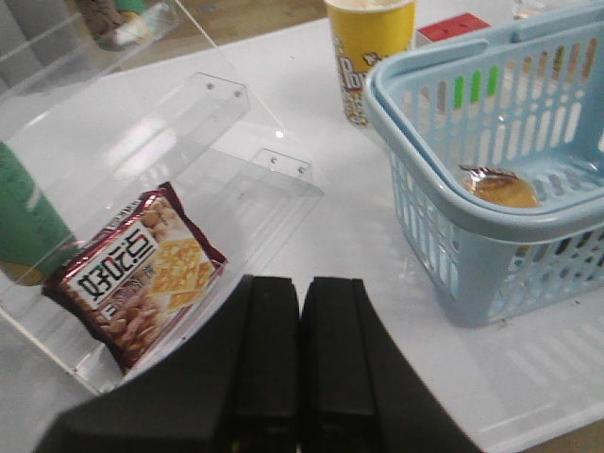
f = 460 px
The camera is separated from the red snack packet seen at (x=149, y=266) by 43.5 cm.
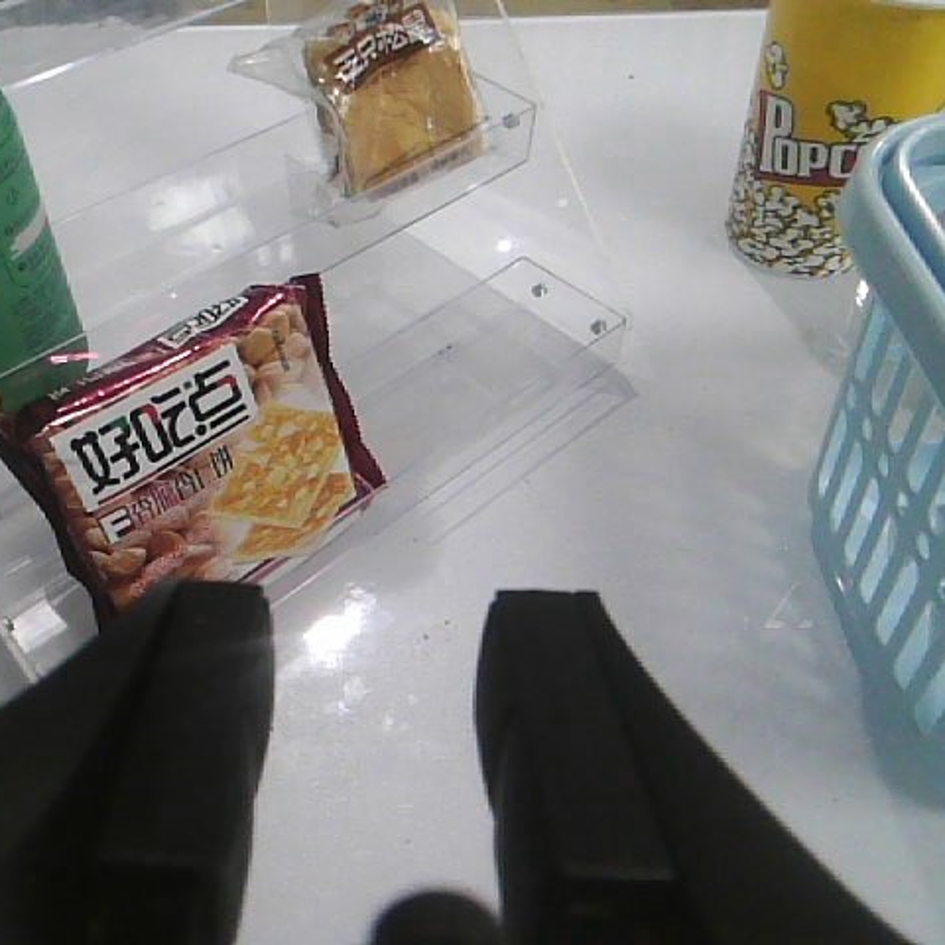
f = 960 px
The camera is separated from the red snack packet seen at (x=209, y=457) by 39.1 cm.
